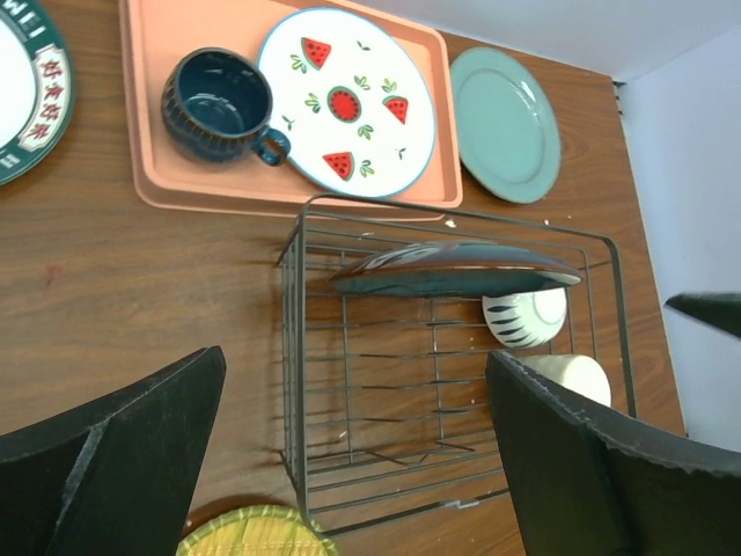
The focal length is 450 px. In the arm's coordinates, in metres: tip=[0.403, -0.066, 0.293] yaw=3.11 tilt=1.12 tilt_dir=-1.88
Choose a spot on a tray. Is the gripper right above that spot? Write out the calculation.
Tray: pixel (160, 34)
Where the gripper would land: (203, 366)
Offset right in the picture ≈ -0.063 m
Offset up in the picture ≈ 0.282 m
Picture right, in the arm's axes = (cos(yaw), sin(yaw)) = (cos(3.11), sin(3.11)) = (-1.000, 0.032)
Picture up, in the arm's axes = (-sin(yaw), cos(yaw)) = (-0.032, -1.000)
Move = offset right * picture right + offset up * picture up = -0.063 * (-1.000, 0.032) + 0.282 * (-0.032, -1.000) = (0.054, -0.284) m
Goal = tip + move = (0.403, -0.066) + (0.054, -0.284) = (0.457, -0.350) m
Distance to move = sqrt(0.054^2 + (-0.284)^2) = 0.289 m
Lined up (within 0.02 m)? 0.289 >= 0.02, so no
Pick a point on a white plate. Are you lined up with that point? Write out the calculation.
White plate: pixel (353, 109)
Where the gripper would land: (203, 366)
Offset right in the picture ≈ 0.124 m
Offset up in the picture ≈ 0.265 m
Picture right, in the arm's axes = (cos(yaw), sin(yaw)) = (cos(3.11), sin(3.11)) = (-1.000, 0.032)
Picture up, in the arm's axes = (-sin(yaw), cos(yaw)) = (-0.032, -1.000)
Move = offset right * picture right + offset up * picture up = 0.124 * (-1.000, 0.032) + 0.265 * (-0.032, -1.000) = (-0.132, -0.261) m
Goal = tip + move = (0.403, -0.066) + (-0.132, -0.261) = (0.271, -0.327) m
Distance to move = sqrt((-0.132)^2 + (-0.261)^2) = 0.292 m
Lined up (within 0.02 m)? 0.292 >= 0.02, so no
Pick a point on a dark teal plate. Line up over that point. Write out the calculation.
Dark teal plate: pixel (433, 269)
Where the gripper would land: (203, 366)
Offset right in the picture ≈ 0.105 m
Offset up in the picture ≈ 0.060 m
Picture right, in the arm's axes = (cos(yaw), sin(yaw)) = (cos(3.11), sin(3.11)) = (-1.000, 0.032)
Picture up, in the arm's axes = (-sin(yaw), cos(yaw)) = (-0.032, -1.000)
Move = offset right * picture right + offset up * picture up = 0.105 * (-1.000, 0.032) + 0.060 * (-0.032, -1.000) = (-0.107, -0.057) m
Goal = tip + move = (0.403, -0.066) + (-0.107, -0.057) = (0.296, -0.123) m
Distance to move = sqrt((-0.107)^2 + (-0.057)^2) = 0.121 m
Lined up before the move (within 0.02 m)? 0.121 >= 0.02, so no
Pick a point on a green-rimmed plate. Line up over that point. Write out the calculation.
Green-rimmed plate: pixel (37, 92)
Where the gripper would land: (203, 366)
Offset right in the picture ≈ -0.138 m
Offset up in the picture ≈ 0.202 m
Picture right, in the arm's axes = (cos(yaw), sin(yaw)) = (cos(3.11), sin(3.11)) = (-1.000, 0.032)
Picture up, in the arm's axes = (-sin(yaw), cos(yaw)) = (-0.032, -1.000)
Move = offset right * picture right + offset up * picture up = -0.138 * (-1.000, 0.032) + 0.202 * (-0.032, -1.000) = (0.132, -0.206) m
Goal = tip + move = (0.403, -0.066) + (0.132, -0.206) = (0.535, -0.272) m
Distance to move = sqrt(0.132^2 + (-0.206)^2) = 0.245 m
Lined up before the move (within 0.02 m)? 0.245 >= 0.02, so no
